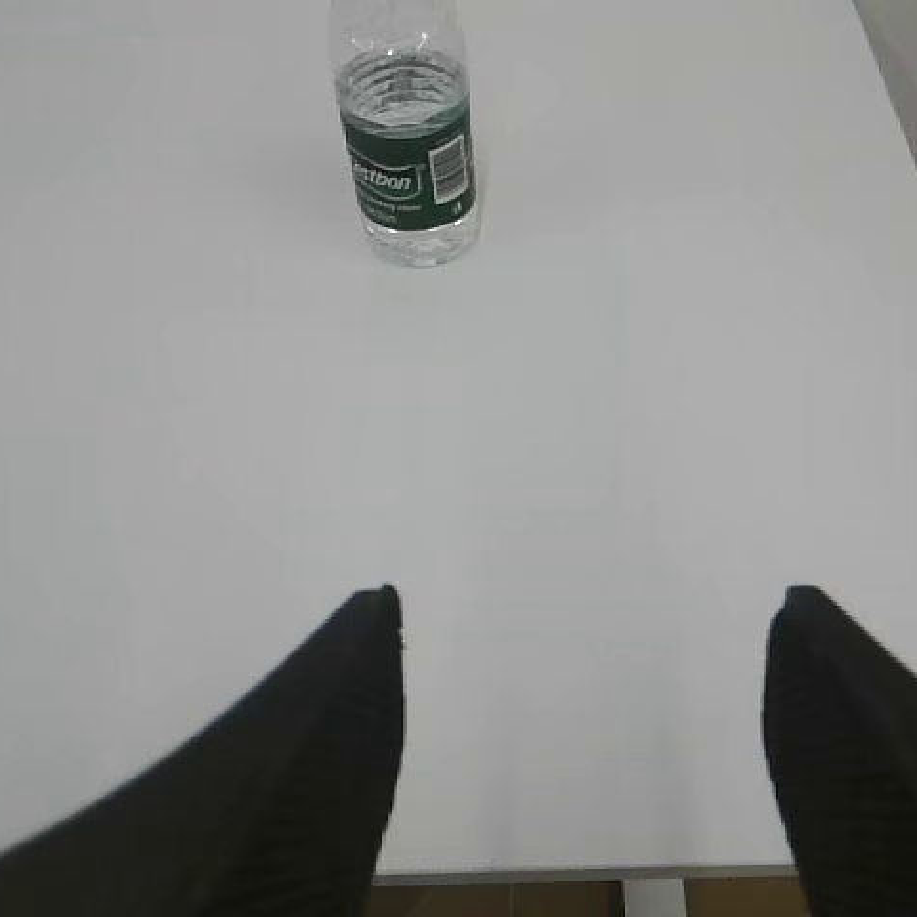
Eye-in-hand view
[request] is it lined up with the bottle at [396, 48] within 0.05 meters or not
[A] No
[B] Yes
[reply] [A]
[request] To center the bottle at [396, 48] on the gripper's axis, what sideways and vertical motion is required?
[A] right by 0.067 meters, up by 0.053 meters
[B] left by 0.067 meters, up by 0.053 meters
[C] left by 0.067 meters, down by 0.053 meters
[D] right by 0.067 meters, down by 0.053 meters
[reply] [B]
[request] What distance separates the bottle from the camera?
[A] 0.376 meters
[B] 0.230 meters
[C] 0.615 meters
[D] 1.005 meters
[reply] [A]
